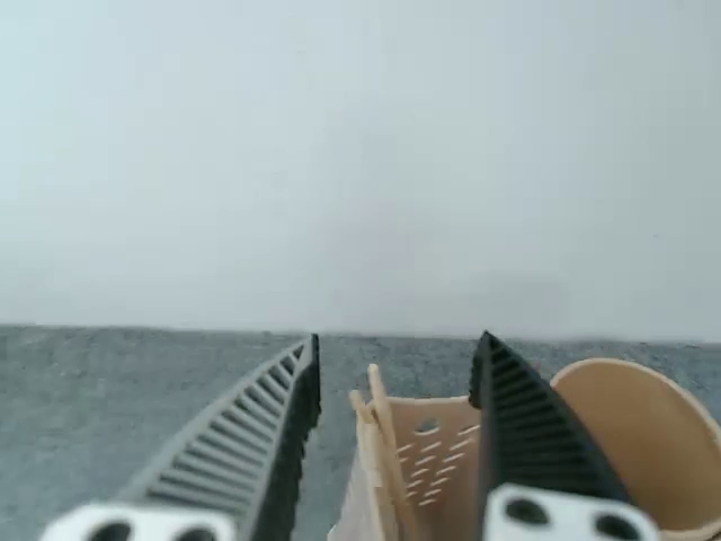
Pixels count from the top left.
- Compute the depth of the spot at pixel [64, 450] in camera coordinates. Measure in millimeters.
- 345 millimeters
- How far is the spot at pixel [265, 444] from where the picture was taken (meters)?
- 0.091 meters
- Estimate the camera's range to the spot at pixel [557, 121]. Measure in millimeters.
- 307 millimeters
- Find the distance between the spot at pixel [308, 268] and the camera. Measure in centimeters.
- 37.4 centimeters
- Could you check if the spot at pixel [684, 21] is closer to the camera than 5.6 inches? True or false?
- False
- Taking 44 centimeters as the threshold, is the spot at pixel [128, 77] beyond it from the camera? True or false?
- False
